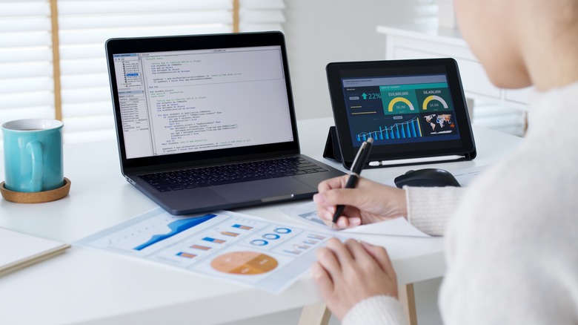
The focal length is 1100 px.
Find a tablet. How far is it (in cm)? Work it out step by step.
Pixel: (400, 110)
Endpoints: (330, 96), (470, 125)
Size in the image = √((470 − 330)² + (125 − 96)²) = 143 px
Physical size ≈ 21.5 cm
Distance = focal length × physical size ÷ size in the image = 1100 × 21.5 ÷ 143 = 165.4 cm
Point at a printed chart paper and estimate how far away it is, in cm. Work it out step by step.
Pixel: (217, 245)
Endpoints: (75, 243), (315, 259)
Size in the image = √((315 − 75)² + (259 − 243)²) = 241 px
Physical size ≈ 28.7 cm
Distance = focal length × physical size ÷ size in the image = 1100 × 28.7 ÷ 241 = 131.0 cm
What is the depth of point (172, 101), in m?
1.570
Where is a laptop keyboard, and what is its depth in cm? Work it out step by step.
Pixel: (230, 174)
Endpoints: (142, 178), (326, 169)
Size in the image = √((326 − 142)² + (178 − 169)²) = 184 px
Physical size ≈ 25.9 cm
Distance = focal length × physical size ÷ size in the image = 1100 × 25.9 ÷ 184 = 154.8 cm
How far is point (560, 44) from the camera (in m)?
1.030
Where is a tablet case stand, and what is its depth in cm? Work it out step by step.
Pixel: (336, 153)
Endpoints: (326, 147), (474, 157)
Size in the image = √((474 − 326)² + (157 − 147)²) = 148 px
Physical size ≈ 22.3 cm
Distance = focal length × physical size ÷ size in the image = 1100 × 22.3 ÷ 148 = 165.7 cm
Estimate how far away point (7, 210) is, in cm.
142.4
